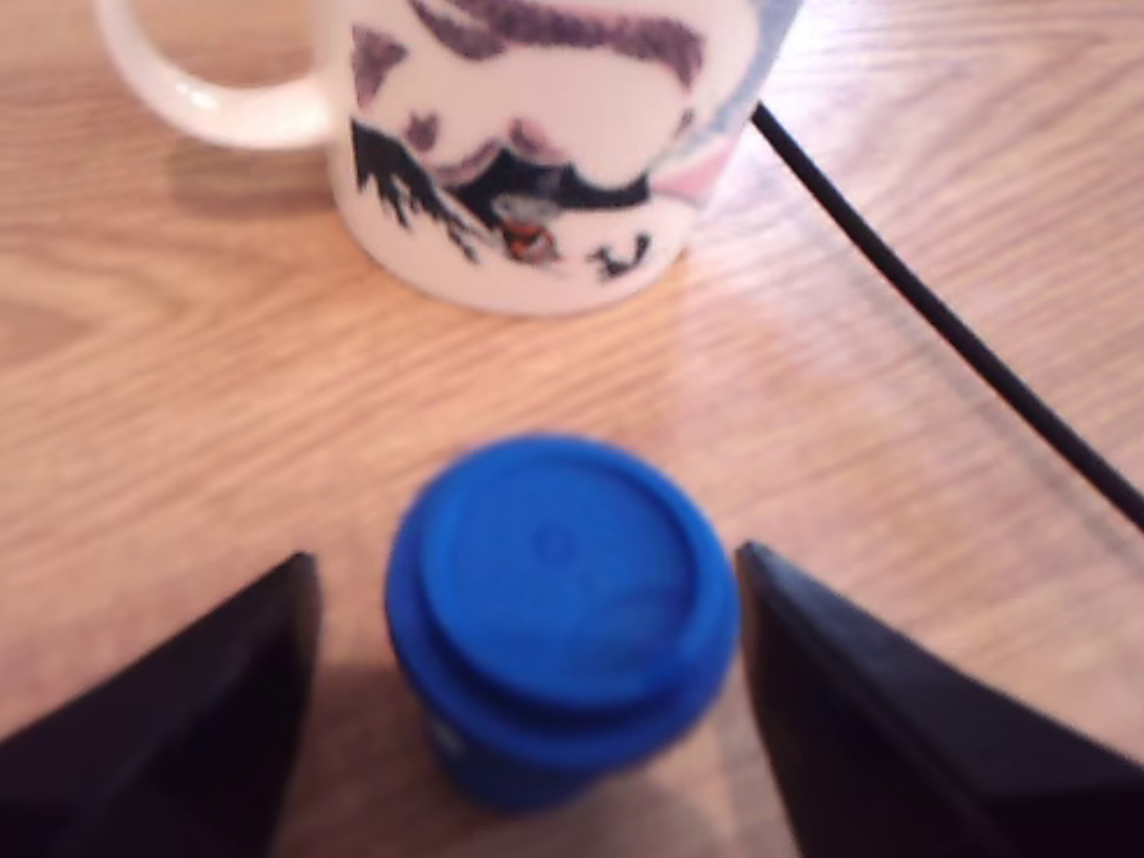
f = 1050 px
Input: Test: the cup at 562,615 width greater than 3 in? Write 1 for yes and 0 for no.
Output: 0
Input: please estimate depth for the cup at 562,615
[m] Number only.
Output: 0.103
